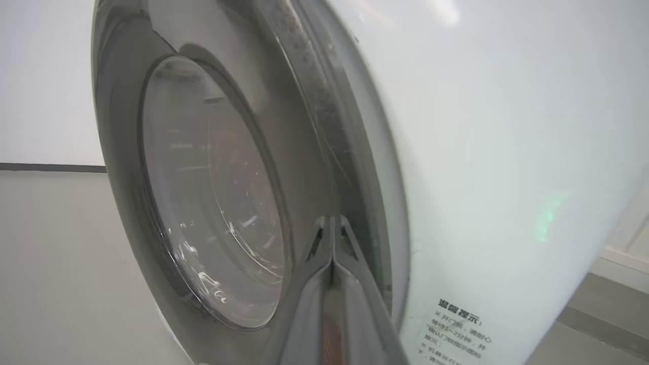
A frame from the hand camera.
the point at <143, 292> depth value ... 69.4 centimeters
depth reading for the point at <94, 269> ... 73.7 centimeters
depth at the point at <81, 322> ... 58.9 centimeters
